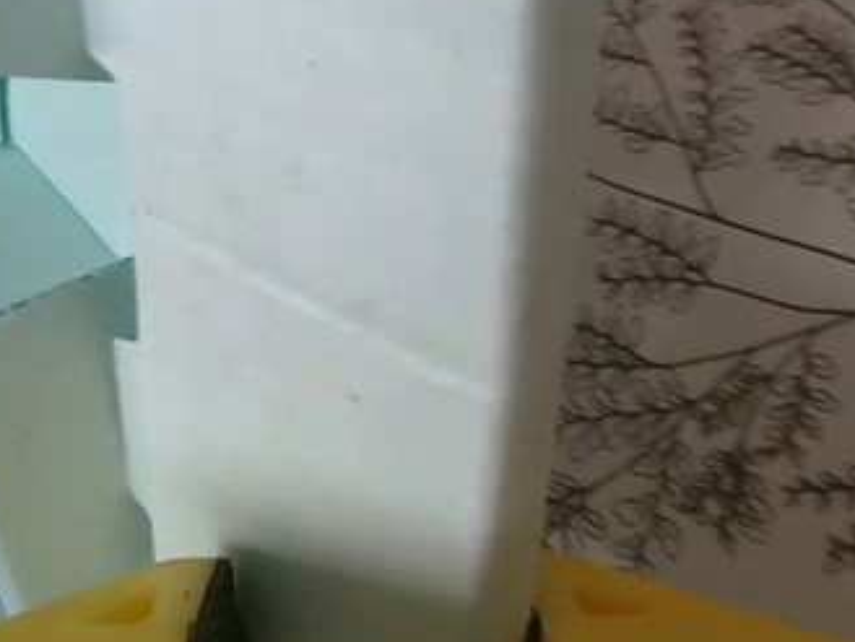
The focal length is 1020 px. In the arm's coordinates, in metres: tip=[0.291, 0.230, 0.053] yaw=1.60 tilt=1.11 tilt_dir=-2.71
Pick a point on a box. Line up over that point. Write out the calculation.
Box: at (320, 113)
Going straight down, the gripper lands at: (363, 601)
Offset right in the picture ≈ 0.025 m, after correcting for the viewing angle (in raw pixels, the point is left of the landing spot)
Offset up in the picture ≈ 0.024 m
Picture right, in the arm's axes = (cos(yaw), sin(yaw)) = (cos(1.60), sin(1.60)) = (-0.029, 1.000)
Picture up, in the arm's axes = (-sin(yaw), cos(yaw)) = (-1.000, -0.029)
Move = offset right × picture right + offset up × picture up = 0.025 × (-0.029, 1.000) + 0.024 × (-1.000, -0.029) = (-0.025, 0.024) m
Goal = tip + move = (0.291, 0.230) + (-0.025, 0.024) = (0.266, 0.254) m
Length of the move = √((-0.025)² + 0.024²) = 0.035 m
Lined up to begin with (within 0.02 m)? 0.035 ≥ 0.02, so no
